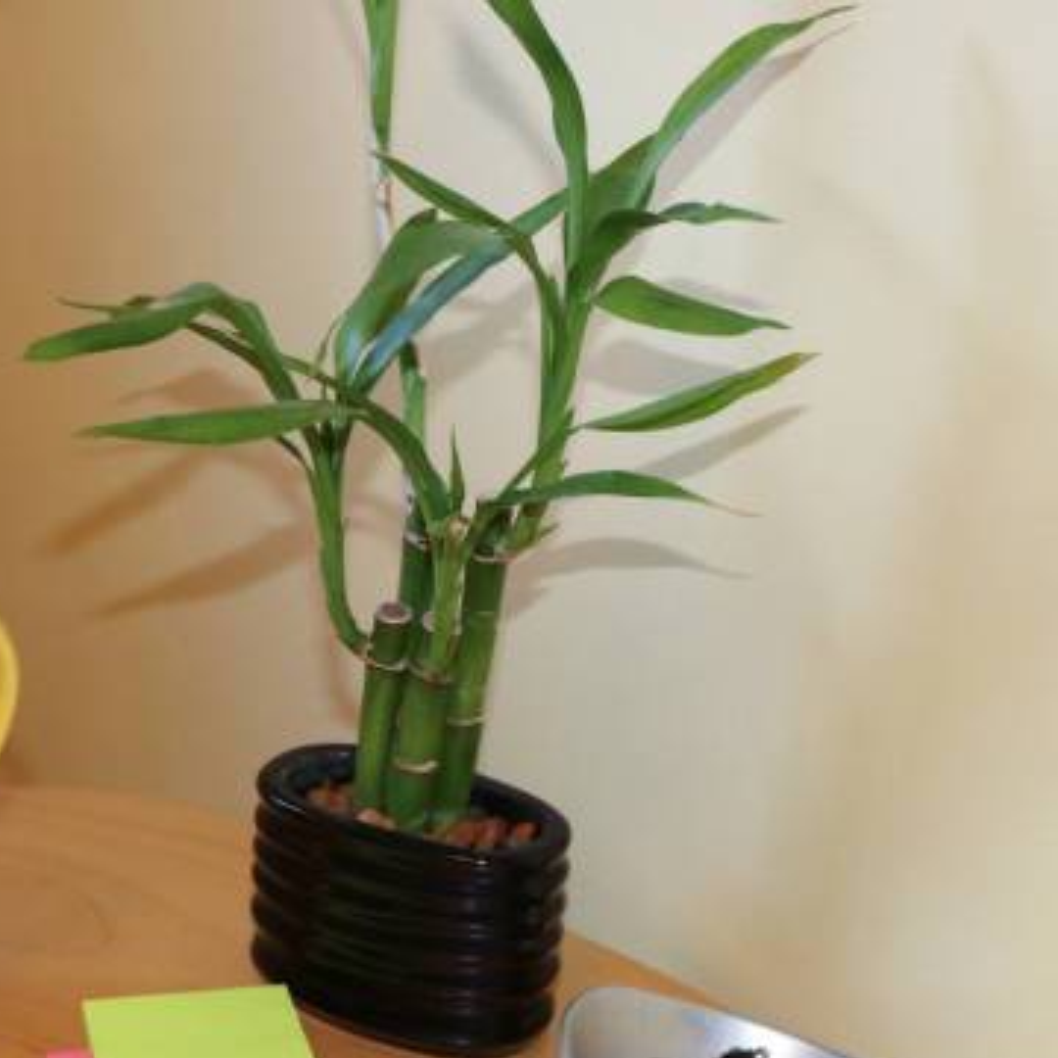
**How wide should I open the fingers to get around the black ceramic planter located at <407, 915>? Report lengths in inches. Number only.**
4.6

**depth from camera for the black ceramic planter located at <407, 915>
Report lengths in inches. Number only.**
40.7

